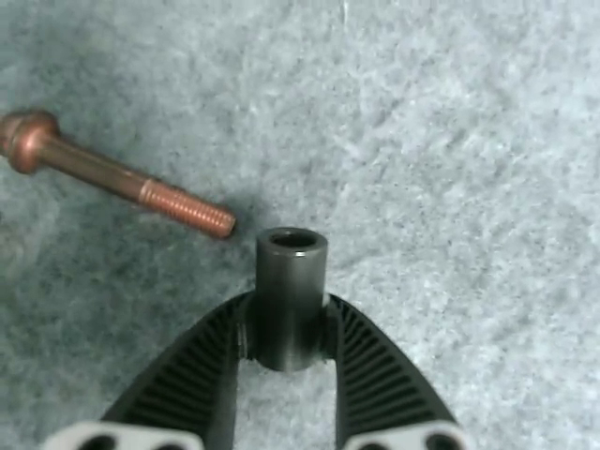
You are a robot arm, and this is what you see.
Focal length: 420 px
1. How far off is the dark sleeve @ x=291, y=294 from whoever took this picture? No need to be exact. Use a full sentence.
The camera's distance to the dark sleeve @ x=291, y=294 comes out to 10 centimetres.
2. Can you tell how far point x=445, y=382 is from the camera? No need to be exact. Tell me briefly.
The z-distance from the camera to point x=445, y=382 is 14 centimetres.
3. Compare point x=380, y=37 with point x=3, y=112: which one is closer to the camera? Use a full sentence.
Of point x=380, y=37 and point x=3, y=112, the shallower in depth is point x=3, y=112.
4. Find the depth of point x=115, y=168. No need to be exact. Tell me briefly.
The depth of point x=115, y=168 is 13 centimetres.
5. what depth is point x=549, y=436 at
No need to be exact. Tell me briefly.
Point x=549, y=436 lies at roughly 14 centimetres from the camera.
